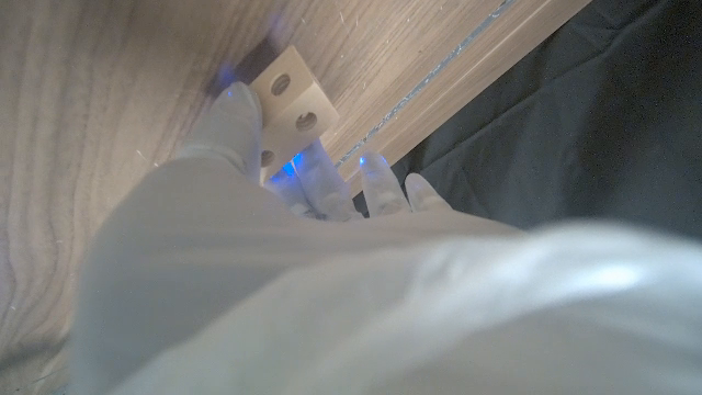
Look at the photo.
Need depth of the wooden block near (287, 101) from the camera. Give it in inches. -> approx. 4.5 inches
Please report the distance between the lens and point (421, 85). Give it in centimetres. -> approx. 30.4 centimetres
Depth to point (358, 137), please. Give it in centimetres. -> approx. 33.1 centimetres
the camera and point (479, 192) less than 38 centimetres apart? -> no
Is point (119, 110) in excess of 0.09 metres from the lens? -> yes
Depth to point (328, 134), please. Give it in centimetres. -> approx. 27.4 centimetres
